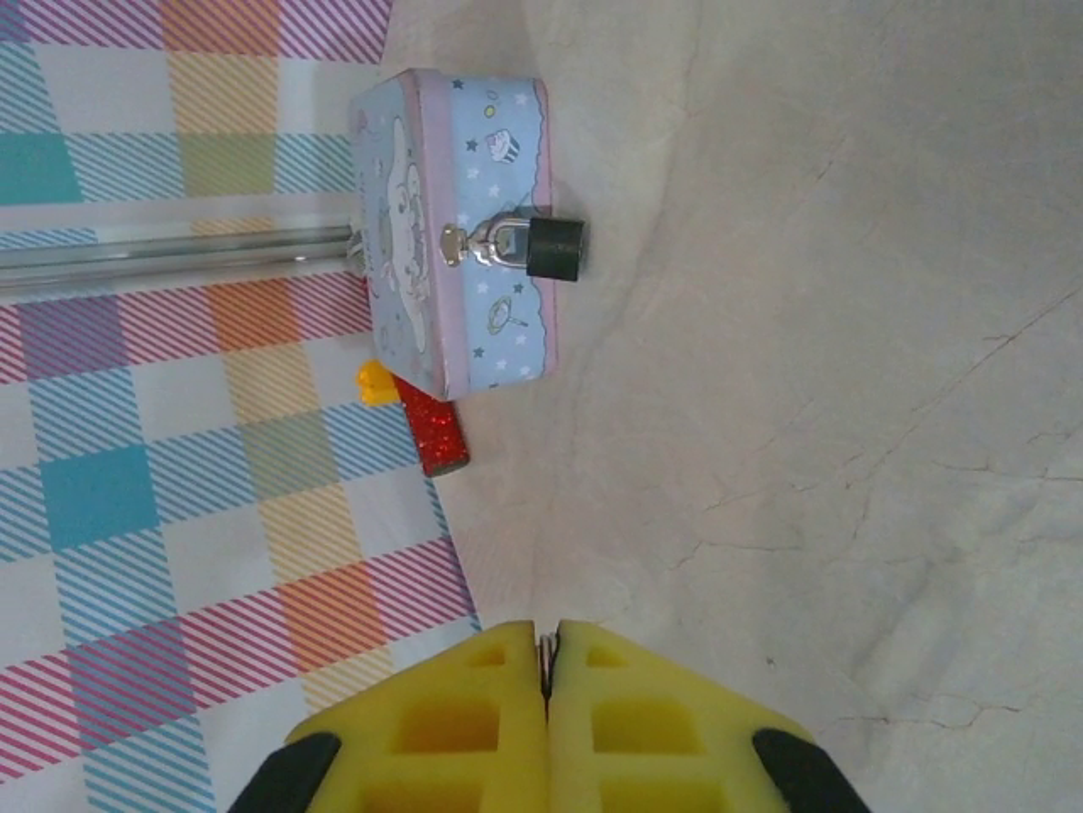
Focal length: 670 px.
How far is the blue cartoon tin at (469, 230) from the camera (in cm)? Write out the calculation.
True size: about 16.6 cm
Edges: (442, 75), (497, 387)
Apparent size = sqrt((497 - 442)^2 + (387 - 75)^2) = 317 px
Depth = focal length * true size / apparent size = 670 * 16.6 / 317 = 35.1 cm
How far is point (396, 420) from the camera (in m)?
0.762
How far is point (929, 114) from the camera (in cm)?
19.0
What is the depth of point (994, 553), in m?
0.198
